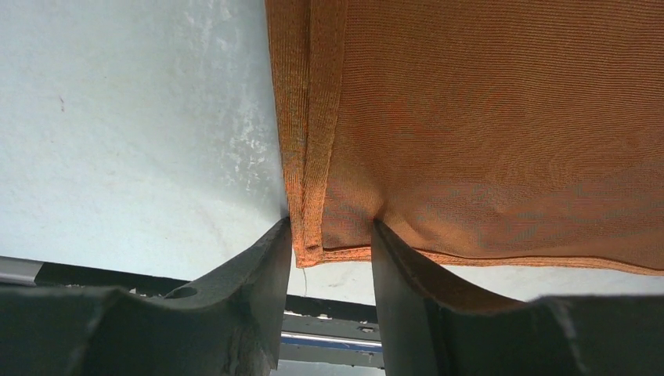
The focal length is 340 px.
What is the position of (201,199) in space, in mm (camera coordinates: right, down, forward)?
(-54, 5, 136)

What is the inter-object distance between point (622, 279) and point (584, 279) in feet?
0.073

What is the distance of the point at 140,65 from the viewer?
0.090 metres

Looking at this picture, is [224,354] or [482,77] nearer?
[224,354]

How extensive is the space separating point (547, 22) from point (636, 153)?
6.9 centimetres

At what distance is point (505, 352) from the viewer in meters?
0.042

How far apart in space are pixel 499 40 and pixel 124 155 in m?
0.121

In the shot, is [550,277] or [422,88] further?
[550,277]

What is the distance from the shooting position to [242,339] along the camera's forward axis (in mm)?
67

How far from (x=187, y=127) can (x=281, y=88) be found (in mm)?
36

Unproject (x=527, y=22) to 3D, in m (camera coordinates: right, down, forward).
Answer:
(0.046, -0.039, 0.079)

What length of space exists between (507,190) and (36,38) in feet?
0.505

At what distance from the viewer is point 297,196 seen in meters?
0.130

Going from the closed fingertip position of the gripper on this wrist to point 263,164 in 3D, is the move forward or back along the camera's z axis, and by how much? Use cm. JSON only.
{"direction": "back", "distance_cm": 2.9}

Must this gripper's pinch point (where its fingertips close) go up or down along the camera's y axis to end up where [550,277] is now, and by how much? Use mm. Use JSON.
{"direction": "down", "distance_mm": 35}

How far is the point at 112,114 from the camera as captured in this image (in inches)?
4.04

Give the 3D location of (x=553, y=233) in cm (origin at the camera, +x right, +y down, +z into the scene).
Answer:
(9.9, 2.0, 15.2)

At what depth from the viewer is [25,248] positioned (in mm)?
167

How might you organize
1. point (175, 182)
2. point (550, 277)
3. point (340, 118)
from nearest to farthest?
point (340, 118), point (175, 182), point (550, 277)

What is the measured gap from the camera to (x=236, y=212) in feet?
0.471

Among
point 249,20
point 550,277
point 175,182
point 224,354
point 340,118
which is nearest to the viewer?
point 224,354

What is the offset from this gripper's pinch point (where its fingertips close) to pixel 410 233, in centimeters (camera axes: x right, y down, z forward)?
(3.6, 0.3, 0.2)

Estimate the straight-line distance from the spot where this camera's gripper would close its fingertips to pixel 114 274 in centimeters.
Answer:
13.8

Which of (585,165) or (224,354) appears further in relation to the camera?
(585,165)

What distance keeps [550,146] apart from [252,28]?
0.100 m

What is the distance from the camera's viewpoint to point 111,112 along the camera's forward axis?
0.102 metres

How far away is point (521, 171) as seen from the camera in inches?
4.78
